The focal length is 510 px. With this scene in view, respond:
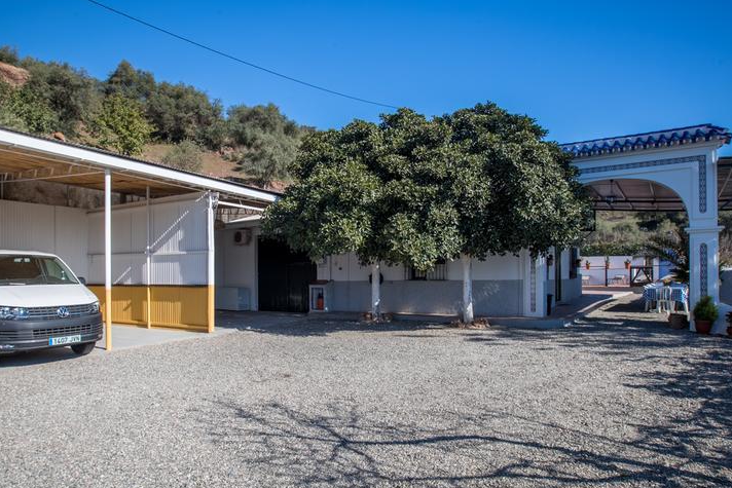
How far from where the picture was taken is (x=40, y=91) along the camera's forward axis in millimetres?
32784

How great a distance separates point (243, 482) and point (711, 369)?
7436mm

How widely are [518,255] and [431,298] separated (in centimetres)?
272

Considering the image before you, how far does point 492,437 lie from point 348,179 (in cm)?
707

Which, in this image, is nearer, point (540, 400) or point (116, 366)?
point (540, 400)

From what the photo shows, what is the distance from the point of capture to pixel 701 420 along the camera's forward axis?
532cm

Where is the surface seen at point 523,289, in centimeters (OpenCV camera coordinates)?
(421, 126, 1408)

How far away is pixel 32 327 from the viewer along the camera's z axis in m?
7.50

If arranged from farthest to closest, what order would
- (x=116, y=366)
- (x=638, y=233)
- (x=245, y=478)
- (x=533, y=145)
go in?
(x=638, y=233)
(x=533, y=145)
(x=116, y=366)
(x=245, y=478)

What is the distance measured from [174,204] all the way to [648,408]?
36.3 ft

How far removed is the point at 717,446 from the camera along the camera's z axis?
4.56 m

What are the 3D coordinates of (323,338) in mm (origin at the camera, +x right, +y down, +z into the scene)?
(-974, 2129, 11212)

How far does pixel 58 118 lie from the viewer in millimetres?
29839

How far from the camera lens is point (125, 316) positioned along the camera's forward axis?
13685 mm

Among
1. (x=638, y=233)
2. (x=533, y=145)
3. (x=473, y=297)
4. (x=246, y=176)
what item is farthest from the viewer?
(x=638, y=233)

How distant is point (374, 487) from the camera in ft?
11.7

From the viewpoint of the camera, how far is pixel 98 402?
5.71 meters

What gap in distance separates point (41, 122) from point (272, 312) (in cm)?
1891

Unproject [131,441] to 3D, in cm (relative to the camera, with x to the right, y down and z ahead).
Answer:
(-217, 182, 442)

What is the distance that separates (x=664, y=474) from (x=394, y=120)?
1021cm

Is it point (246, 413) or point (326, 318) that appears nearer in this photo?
point (246, 413)

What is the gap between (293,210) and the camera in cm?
1138

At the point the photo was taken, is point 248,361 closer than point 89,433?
No
